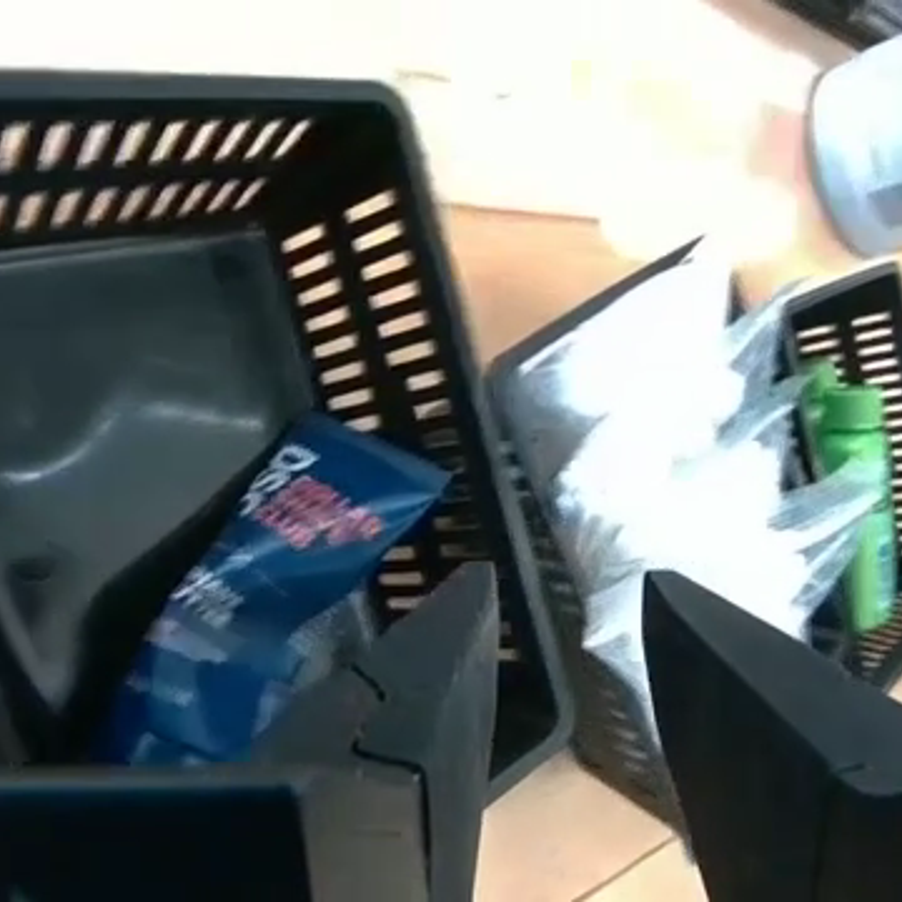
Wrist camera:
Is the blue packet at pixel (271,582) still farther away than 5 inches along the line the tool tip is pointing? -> no
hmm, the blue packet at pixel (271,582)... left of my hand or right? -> Should be left.
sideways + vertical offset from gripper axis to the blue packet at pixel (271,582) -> The gripper should go 2.4 inches left and 1.2 inches down.
